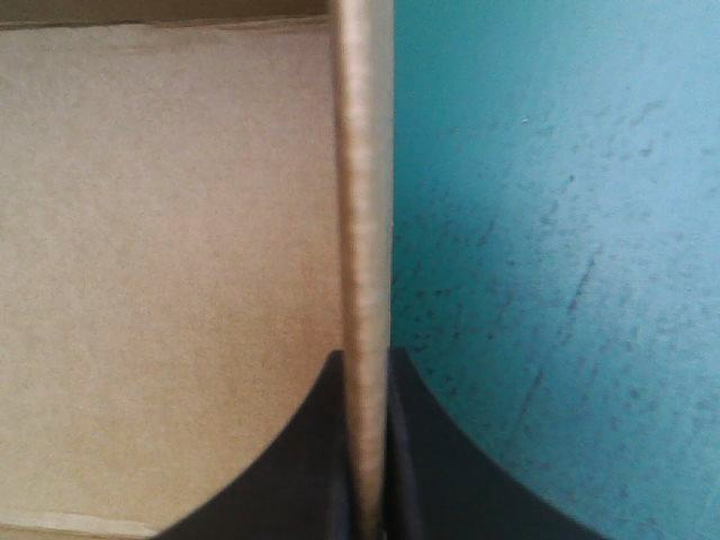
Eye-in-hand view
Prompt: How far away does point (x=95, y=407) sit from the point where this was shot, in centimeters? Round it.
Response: 19 cm

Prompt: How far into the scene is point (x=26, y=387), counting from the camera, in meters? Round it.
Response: 0.19 m

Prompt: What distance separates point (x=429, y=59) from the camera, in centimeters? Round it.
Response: 30 cm

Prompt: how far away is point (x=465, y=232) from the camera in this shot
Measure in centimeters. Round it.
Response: 27 cm

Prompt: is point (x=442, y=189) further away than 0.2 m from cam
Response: yes

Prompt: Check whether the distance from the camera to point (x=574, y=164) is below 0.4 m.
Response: yes

